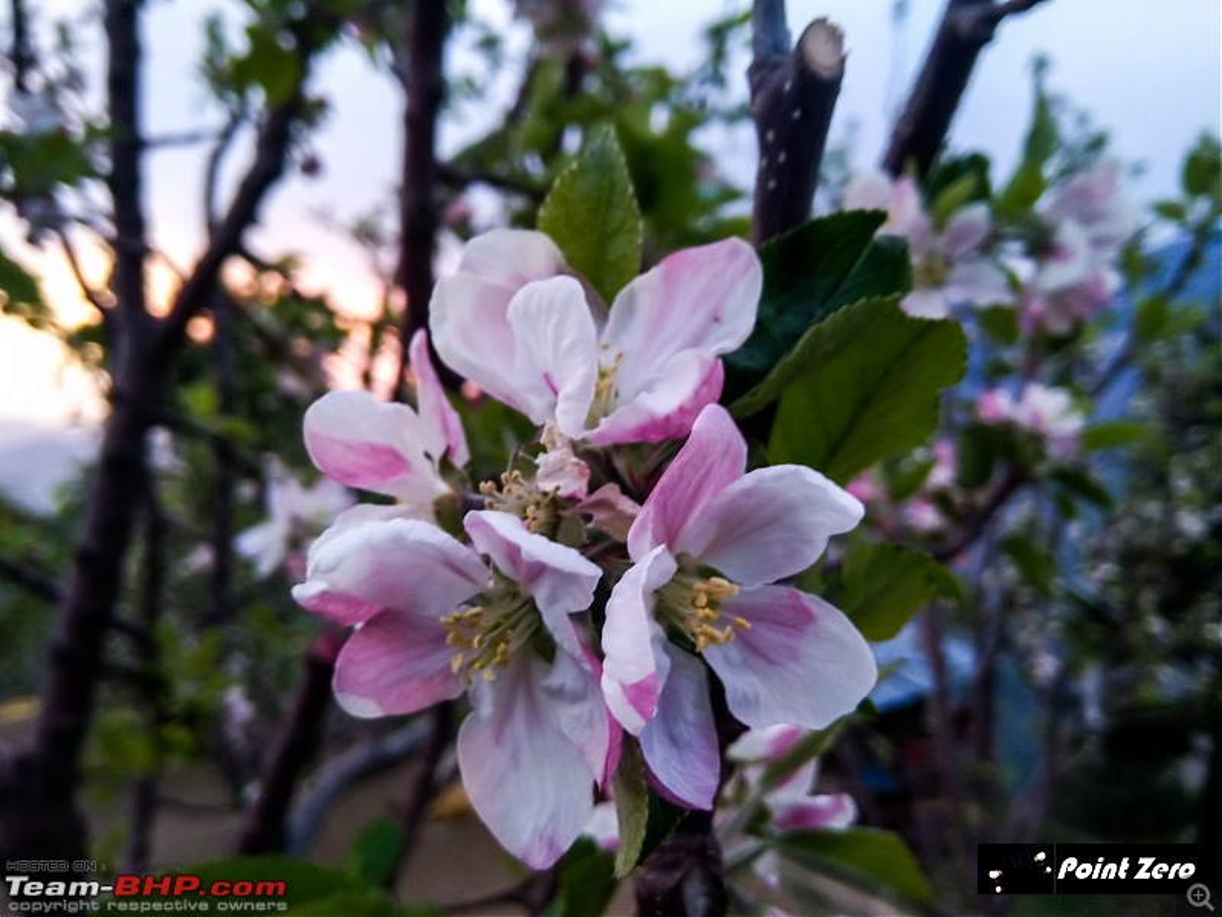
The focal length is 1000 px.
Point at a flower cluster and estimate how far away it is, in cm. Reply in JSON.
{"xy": [582, 543], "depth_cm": 12.6}
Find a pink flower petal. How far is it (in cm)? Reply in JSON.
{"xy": [524, 766], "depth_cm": 12.9}
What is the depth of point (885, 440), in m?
0.148
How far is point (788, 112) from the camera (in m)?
0.140
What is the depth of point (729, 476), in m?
0.117
